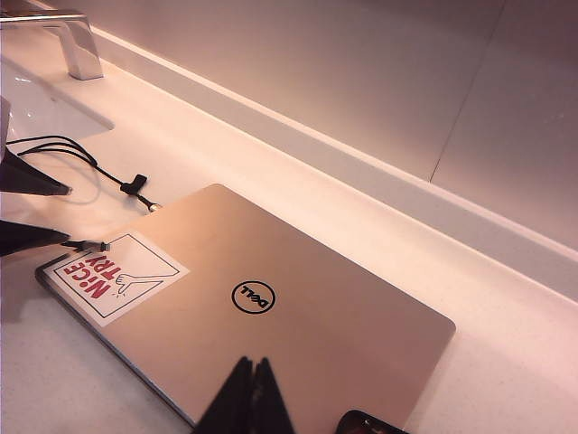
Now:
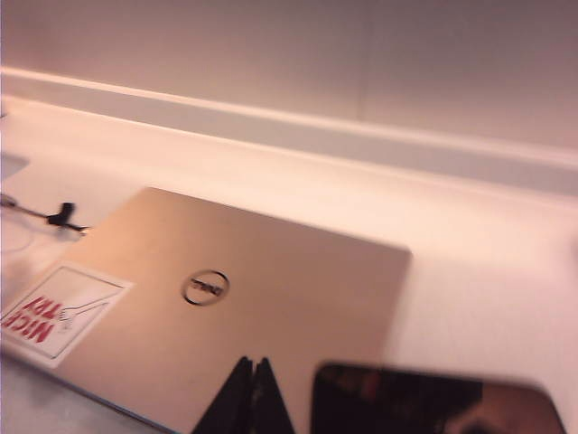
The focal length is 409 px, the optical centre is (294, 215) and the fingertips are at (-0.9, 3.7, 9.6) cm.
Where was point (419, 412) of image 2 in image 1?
out of view
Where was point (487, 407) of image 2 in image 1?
out of view
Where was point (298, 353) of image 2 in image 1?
[326, 392]
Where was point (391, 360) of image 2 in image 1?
[412, 430]
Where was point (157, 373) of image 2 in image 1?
[193, 364]
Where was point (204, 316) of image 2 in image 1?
[246, 323]
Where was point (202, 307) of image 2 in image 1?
[246, 314]
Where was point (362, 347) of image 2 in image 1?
[390, 409]
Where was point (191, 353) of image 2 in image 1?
[228, 355]
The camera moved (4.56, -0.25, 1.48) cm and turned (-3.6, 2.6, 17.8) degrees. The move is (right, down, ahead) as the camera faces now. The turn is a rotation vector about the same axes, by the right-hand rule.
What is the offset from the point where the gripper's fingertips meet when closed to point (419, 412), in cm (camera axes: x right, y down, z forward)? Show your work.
In image 1: out of view, so can't triangulate
Estimated depth ≈ 27.9 cm
Right of the camera = (x - centre x) * depth / focal length = (419 - 294) * 27.9 / 409 = 8.5 cm
Down from the camera = (y - centre y) * depth / focal length = (412 - 215) * 27.9 / 409 = 13.4 cm
Offset = (right, down, depth) - fingertips = (8.5, 13.4, 27.9) - (-0.9, 3.7, 9.6) = (9.4, 9.7, 18.3) cm
If I closed now, would that point be between the fingertips? no
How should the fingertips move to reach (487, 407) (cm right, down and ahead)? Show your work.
In image 1: out of view, so can't triangulate
Estimated depth ≈ 27.9 cm
Right of the camera = (x - centre x) * depth / focal length = (487 - 294) * 27.9 / 409 = 13.2 cm
Down from the camera = (y - centre y) * depth / focal length = (407 - 215) * 27.9 / 409 = 13.1 cm
Offset = (right, down, depth) - fingertips = (13.2, 13.1, 27.9) - (-0.9, 3.7, 9.6) = (14.1, 9.4, 18.3) cm
If I closed now, would that point be between the fingertips? no
